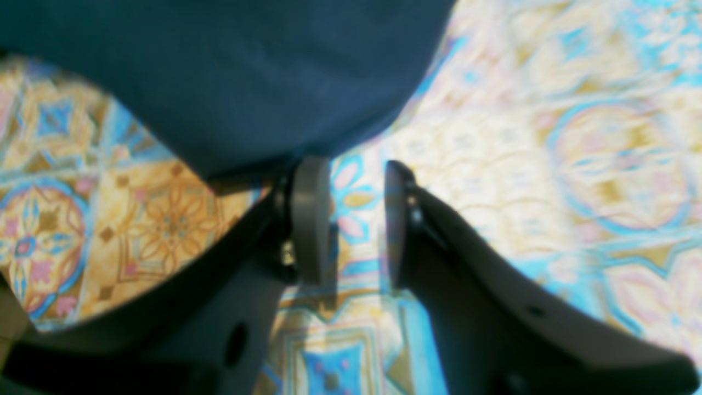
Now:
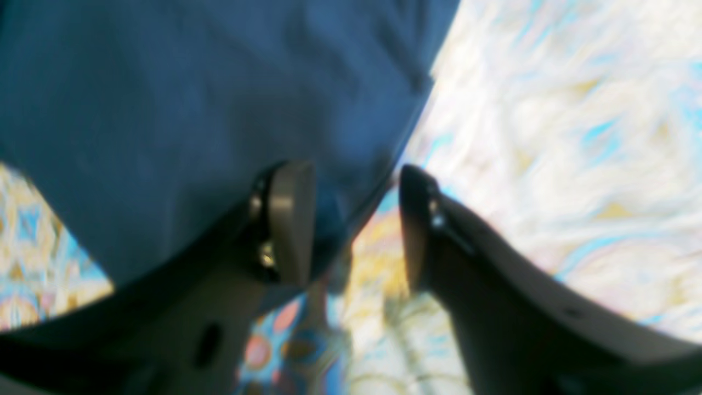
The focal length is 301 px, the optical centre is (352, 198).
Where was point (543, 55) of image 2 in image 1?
out of view
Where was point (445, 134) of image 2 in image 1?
[466, 34]
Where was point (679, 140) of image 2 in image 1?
[628, 37]
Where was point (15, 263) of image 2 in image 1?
[38, 156]
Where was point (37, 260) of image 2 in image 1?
[71, 150]
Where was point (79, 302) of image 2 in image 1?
[131, 183]
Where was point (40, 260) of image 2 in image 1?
[76, 149]
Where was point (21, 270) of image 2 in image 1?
[46, 161]
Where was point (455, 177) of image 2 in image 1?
[478, 63]
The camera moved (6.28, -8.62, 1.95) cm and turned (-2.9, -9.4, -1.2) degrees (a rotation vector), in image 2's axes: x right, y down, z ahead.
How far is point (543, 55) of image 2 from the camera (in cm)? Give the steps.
In image 1: out of view, so can't triangulate
Depth by eye ≈ 16.7 cm
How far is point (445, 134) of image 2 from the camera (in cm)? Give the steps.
In image 1: (466, 34)
Lens distortion: small
Without the rotation = (466, 34) rotated by (2.9, 9.4, 1.2) degrees = (536, 2)
Disparity in y = 2 − 134 = -132 px
Pixels from centre = 2 − 198 = -196 px
Depth = (focal length × move down − pixels from centre × move ahead) / disparity = (301 × (-8.62) − (-196) × 1.95) / (-132) = (-2594.62 − (-382.2)) / (-132) = -2212.42 / (-132) = 16.8 cm
